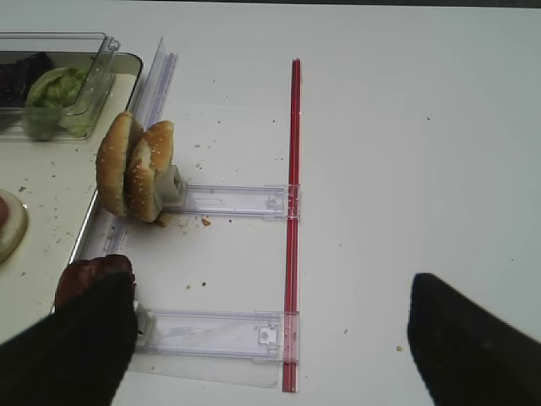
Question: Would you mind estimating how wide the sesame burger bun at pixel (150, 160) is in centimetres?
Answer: 3.0

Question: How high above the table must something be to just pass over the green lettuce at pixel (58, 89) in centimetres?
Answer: 3.3

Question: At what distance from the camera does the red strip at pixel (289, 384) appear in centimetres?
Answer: 31.1

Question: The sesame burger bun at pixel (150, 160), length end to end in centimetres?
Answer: 8.7

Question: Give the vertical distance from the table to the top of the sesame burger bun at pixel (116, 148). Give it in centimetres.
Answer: 9.8

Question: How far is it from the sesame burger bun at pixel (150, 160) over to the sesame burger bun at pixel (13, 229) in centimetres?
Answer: 15.2

